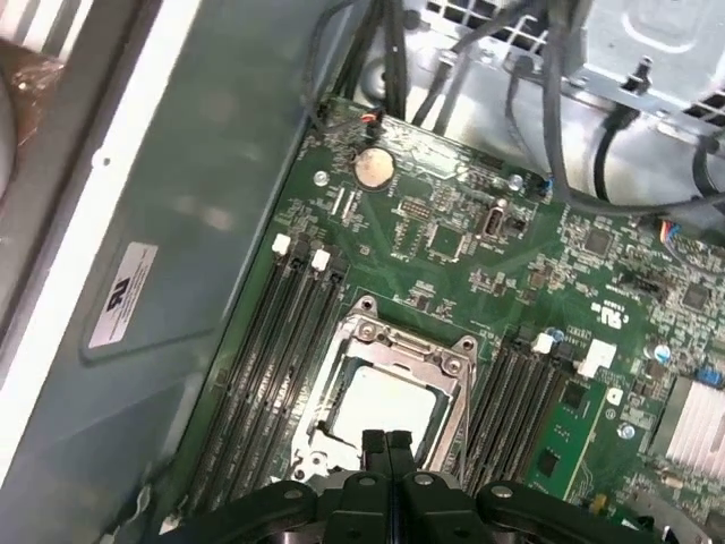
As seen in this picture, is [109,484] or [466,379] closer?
[109,484]

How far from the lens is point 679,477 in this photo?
229 mm

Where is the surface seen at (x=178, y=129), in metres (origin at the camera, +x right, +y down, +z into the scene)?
(-0.047, -0.038, 0.115)

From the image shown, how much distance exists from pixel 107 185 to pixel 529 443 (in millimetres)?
219

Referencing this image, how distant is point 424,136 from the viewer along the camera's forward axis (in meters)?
0.235

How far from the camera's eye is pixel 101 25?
0.084m

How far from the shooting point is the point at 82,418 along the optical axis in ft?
0.419

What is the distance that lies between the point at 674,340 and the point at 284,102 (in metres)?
0.227

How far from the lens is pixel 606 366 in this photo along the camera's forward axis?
23.1 centimetres

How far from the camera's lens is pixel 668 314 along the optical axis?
23.2cm

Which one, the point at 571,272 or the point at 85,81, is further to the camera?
the point at 571,272

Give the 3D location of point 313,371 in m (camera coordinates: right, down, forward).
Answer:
(-0.024, 0.048, 0.230)

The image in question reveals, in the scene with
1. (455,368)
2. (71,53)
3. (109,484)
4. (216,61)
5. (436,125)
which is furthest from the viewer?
(436,125)

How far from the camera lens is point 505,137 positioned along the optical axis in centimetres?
24.8

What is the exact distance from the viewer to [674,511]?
184 mm

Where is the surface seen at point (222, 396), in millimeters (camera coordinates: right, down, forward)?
(-69, 60, 227)

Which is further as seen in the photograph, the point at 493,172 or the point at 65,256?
the point at 493,172

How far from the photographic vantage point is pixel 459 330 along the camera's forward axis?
23.2 centimetres

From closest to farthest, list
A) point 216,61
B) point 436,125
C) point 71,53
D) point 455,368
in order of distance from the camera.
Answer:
point 71,53, point 216,61, point 455,368, point 436,125

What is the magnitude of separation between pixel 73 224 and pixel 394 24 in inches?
8.37

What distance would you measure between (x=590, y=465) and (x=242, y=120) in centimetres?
23.2

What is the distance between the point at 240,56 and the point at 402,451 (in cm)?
12.6

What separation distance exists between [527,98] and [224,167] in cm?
17.9
